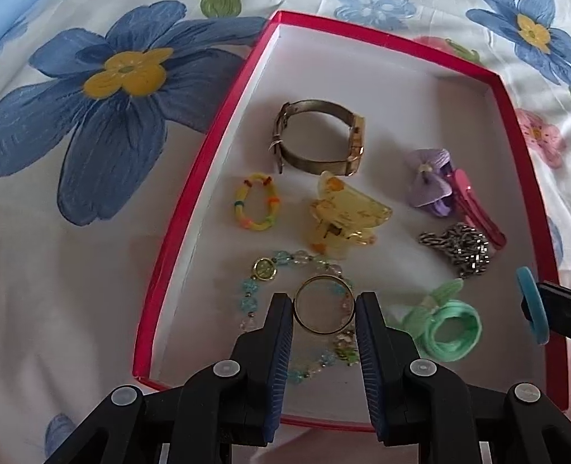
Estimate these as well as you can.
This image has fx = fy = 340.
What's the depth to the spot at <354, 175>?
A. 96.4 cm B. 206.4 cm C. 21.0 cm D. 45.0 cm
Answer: C. 21.0 cm
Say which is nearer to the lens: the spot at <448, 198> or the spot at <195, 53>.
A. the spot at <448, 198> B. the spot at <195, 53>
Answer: A. the spot at <448, 198>
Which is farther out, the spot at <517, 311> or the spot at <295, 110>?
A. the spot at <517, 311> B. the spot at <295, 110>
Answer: B. the spot at <295, 110>
